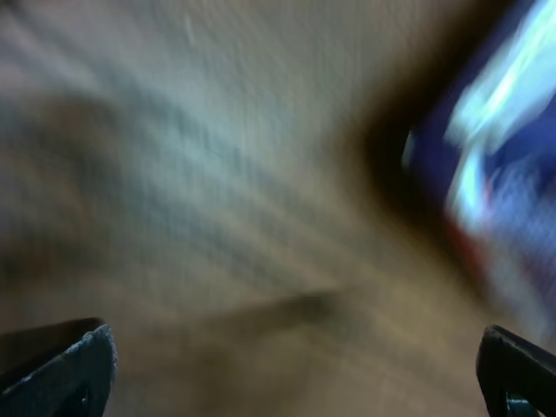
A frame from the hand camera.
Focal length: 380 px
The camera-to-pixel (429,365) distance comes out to 15 cm.
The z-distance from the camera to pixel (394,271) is 14 cm.
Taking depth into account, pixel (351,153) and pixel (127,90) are 7 cm apart.
